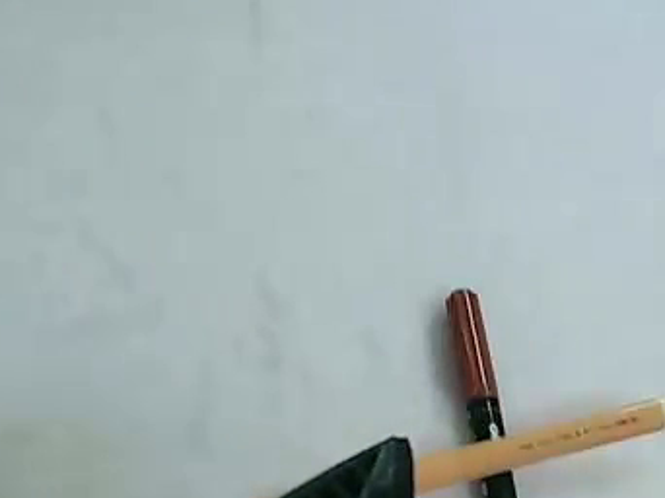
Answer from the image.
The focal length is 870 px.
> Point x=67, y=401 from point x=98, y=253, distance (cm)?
5.5 centimeters.
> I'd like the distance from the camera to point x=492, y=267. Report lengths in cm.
32.9 centimeters.
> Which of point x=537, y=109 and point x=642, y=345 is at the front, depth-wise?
Point x=642, y=345.
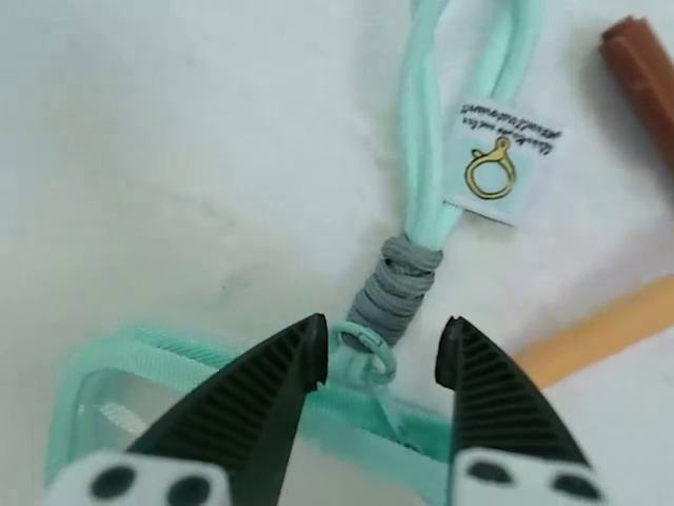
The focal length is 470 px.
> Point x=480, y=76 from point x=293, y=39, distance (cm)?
5.7 centimeters.
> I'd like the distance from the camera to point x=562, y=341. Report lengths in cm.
14.2 centimeters.
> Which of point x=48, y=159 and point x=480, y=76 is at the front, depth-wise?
Point x=480, y=76.
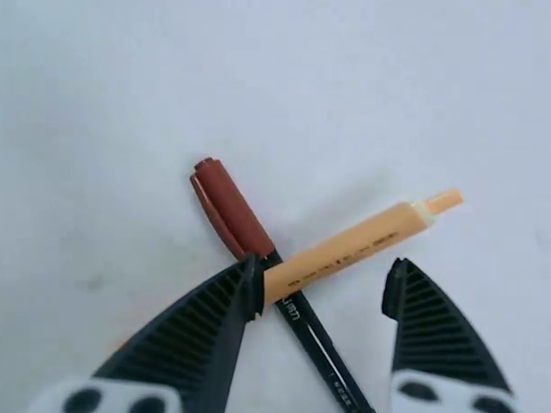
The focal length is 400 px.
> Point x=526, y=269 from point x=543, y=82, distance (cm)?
7.4 centimeters.
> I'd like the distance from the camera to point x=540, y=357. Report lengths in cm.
16.2 centimeters.
